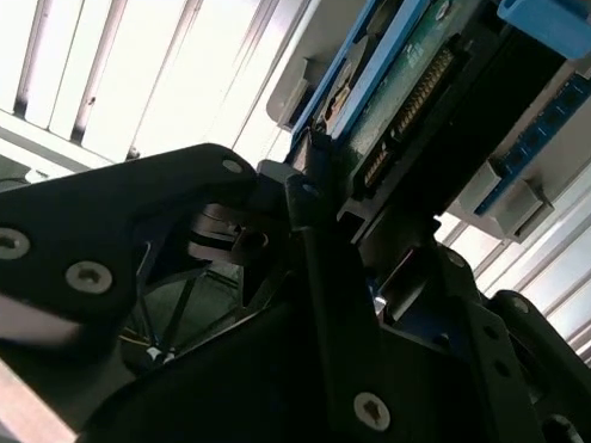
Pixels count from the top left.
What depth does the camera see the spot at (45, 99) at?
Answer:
33.2cm
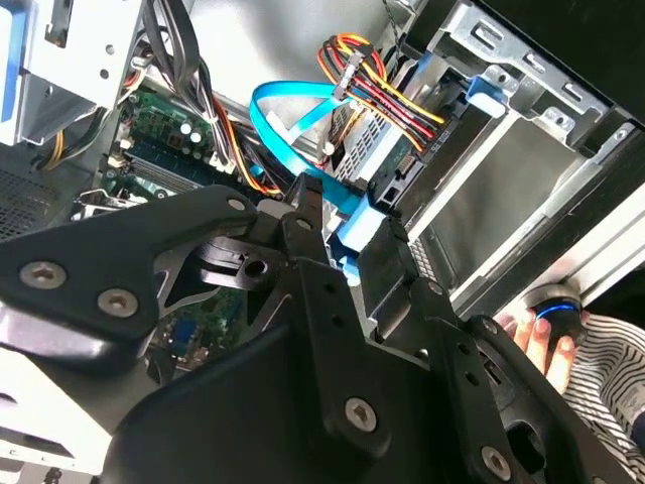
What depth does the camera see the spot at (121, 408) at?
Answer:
6.1cm
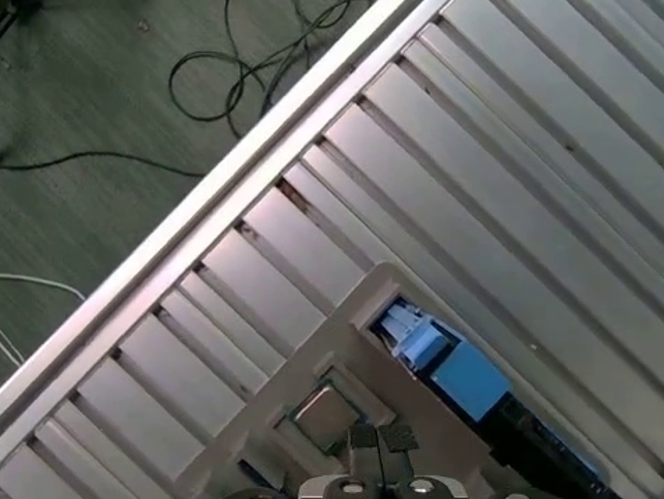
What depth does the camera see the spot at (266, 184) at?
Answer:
38.1cm
